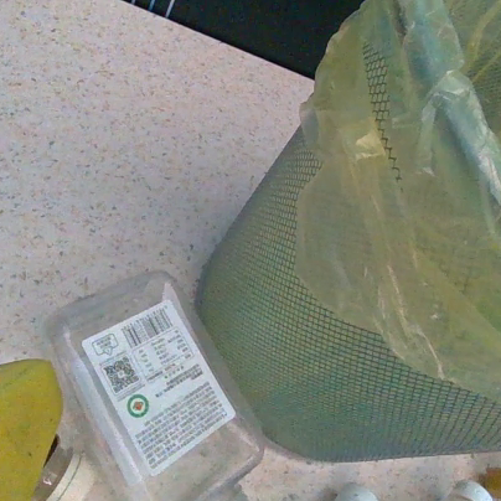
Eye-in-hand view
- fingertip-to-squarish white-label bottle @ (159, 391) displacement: 8.0 cm left, then 15.1 cm down, then 13.5 cm forward
